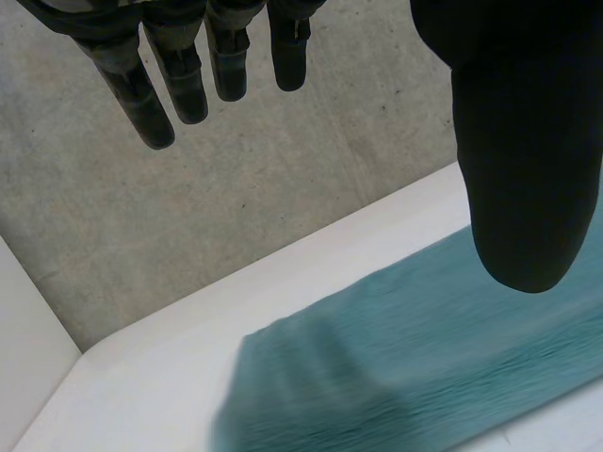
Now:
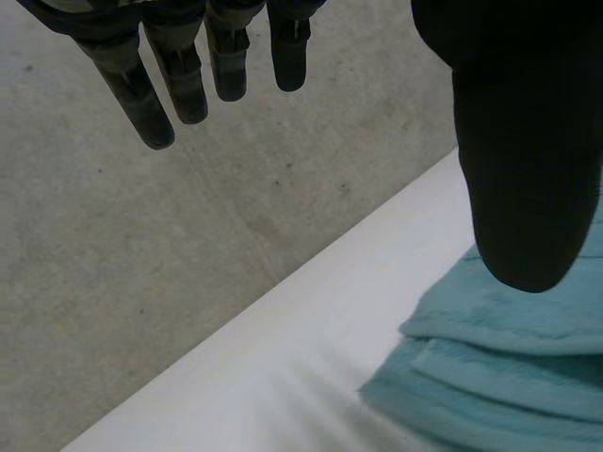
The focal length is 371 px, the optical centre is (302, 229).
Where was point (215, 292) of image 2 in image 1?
[308, 201]
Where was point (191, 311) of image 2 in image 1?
[285, 214]
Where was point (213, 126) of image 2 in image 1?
[333, 41]
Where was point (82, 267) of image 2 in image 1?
[200, 156]
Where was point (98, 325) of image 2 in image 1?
[206, 210]
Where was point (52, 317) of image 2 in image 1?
[171, 195]
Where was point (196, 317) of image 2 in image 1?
[288, 221]
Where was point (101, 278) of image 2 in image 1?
[214, 169]
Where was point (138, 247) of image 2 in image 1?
[249, 146]
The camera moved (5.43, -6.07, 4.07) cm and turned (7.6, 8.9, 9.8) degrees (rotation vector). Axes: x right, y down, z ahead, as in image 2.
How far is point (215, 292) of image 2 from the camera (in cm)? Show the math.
Match in image 1: (308, 201)
Lens distortion: small
Without the rotation = (308, 201) rotated by (-7.6, -8.9, -9.8) degrees = (250, 254)
Parallax in y = 254 - 292 = -38 px
Pixels from centre = 254 - 229 = 25 px
Depth = (focal length × move down - pixels from centre × move ahead) / parallax = (371 × (-6.07) - 25 × 4.07) / (-38) = (-2251.97 - 101.75) / (-38) = -2353.72 / (-38) = 61.9 cm
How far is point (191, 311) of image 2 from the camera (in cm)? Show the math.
Match in image 1: (285, 214)
Lens distortion: small
Without the rotation = (285, 214) rotated by (-7.6, -8.9, -9.8) degrees = (228, 272)
Parallax in y = 272 - 311 = -39 px
Pixels from centre = 272 - 229 = 43 px
Depth = (focal length × move down - pixels from centre × move ahead) / parallax = (371 × (-6.07) - 43 × 4.07) / (-39) = (-2251.97 - 175.01) / (-39) = -2426.98 / (-39) = 62.2 cm
